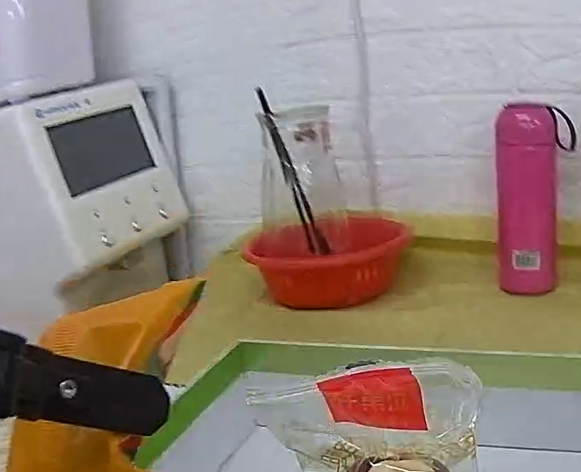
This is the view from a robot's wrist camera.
Operator: What's the straight distance from pixel (106, 150) over to pixel (338, 263)? I need it in centimeters. Leave out the unit.
Robot: 37.0
Operator: Guess how far pixel (106, 150) is from the lens. I need it in centimeters. Leave out the unit.
Robot: 80.1
Operator: Estimate depth: pixel (338, 263). I need it in centimeters. Leave out the unit.
Robot: 61.6
Operator: is the camera less than 200cm away from pixel (58, 111)
Robot: Yes
Operator: Quick one: depth of pixel (50, 202)? I need it in centimeters. Leave out the unit.
Robot: 71.5
Operator: what depth is pixel (411, 392) at
I need it in centimeters. Leave out the unit.
Robot: 16.1
Operator: I'm trying to figure out if pixel (416, 409) or pixel (174, 197) is closer to the camera. Which?
Robot: pixel (416, 409)
Operator: Let me check the distance from pixel (411, 392) to pixel (50, 202). I need it in centimeters. Leave out the unit.
Robot: 64.3
